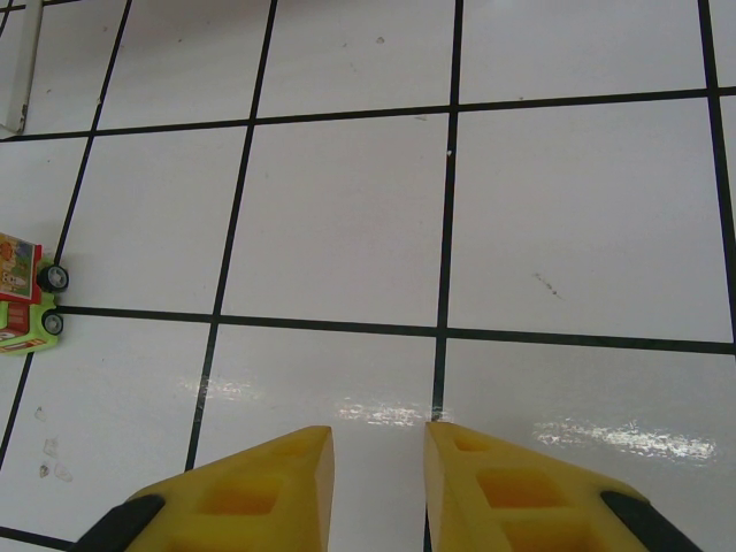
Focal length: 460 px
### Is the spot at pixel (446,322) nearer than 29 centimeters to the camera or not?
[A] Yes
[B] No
[A] Yes

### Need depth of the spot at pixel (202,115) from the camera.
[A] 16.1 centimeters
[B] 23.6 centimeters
[B] 23.6 centimeters

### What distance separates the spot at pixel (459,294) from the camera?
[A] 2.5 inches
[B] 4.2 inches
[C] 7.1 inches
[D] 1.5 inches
[C] 7.1 inches

